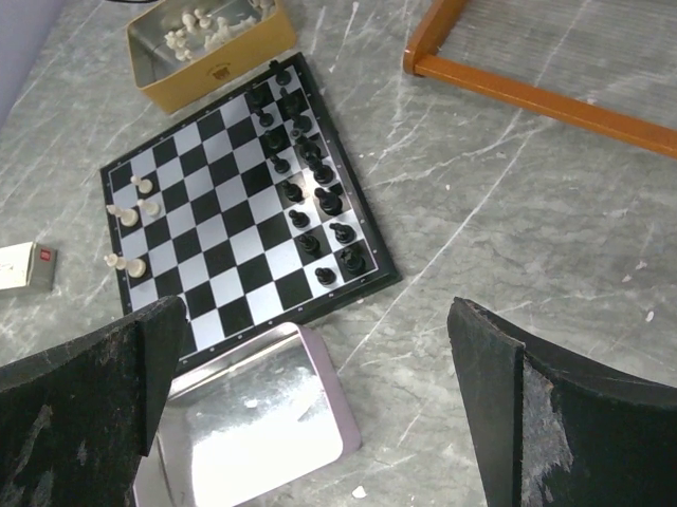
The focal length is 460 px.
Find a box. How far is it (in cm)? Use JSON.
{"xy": [12, 269], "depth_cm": 53.4}
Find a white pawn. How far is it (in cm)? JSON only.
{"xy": [151, 208], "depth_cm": 50.0}
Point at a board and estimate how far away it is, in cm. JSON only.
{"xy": [226, 259], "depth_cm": 45.8}
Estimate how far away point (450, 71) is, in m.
0.426
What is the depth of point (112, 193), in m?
0.538
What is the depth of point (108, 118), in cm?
60.3
